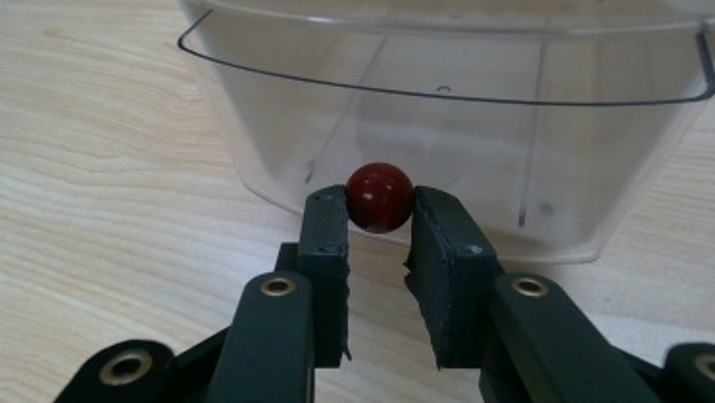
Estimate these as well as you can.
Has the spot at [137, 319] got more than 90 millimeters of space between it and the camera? yes
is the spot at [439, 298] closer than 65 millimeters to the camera no
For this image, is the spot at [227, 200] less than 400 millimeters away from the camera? yes
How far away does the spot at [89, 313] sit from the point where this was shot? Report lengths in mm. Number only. 178
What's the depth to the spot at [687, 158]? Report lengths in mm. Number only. 179
